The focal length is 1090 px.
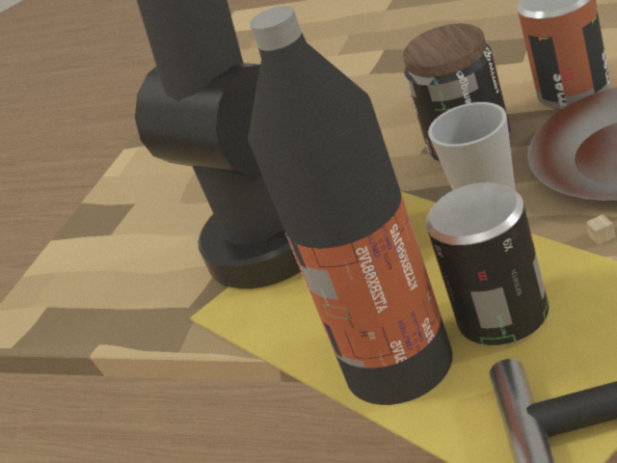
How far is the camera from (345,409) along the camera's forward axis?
1.755 metres

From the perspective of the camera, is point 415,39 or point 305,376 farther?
point 415,39

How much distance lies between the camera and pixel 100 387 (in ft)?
6.578

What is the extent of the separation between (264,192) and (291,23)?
12.25 inches

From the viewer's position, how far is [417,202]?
1.045m

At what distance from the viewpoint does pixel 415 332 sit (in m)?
0.804

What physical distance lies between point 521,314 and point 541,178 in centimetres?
19.6

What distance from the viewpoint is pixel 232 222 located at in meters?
1.002

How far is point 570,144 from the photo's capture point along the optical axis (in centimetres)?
103.4

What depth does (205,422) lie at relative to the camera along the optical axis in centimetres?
183.7

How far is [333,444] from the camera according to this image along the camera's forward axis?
1.702 metres

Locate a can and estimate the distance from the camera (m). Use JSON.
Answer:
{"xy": [489, 263], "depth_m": 0.799}

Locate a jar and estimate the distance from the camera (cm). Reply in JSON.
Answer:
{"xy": [449, 73], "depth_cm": 101.6}

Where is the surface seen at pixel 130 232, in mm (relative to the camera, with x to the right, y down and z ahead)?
(-191, 2, 1174)

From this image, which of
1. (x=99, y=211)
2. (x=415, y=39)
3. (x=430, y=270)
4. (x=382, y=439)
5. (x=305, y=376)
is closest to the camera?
(x=305, y=376)

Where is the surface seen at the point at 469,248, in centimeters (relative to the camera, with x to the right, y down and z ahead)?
(11.6, 1.2, 79.2)

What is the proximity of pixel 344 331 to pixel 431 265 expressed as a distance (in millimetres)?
182

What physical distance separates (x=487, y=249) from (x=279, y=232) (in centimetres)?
27.1

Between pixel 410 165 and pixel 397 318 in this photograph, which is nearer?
pixel 397 318
